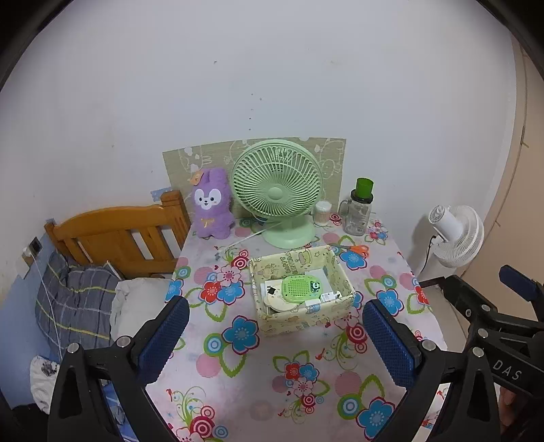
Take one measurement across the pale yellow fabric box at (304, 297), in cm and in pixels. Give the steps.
Actual size ≈ 17.6 cm
Edges: (294, 249), (310, 326)
Apparent size = √((310 − 294)² + (326 − 249)²) = 79 px
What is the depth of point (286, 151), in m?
0.407
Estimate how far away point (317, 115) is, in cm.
53.9
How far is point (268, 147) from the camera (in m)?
0.407
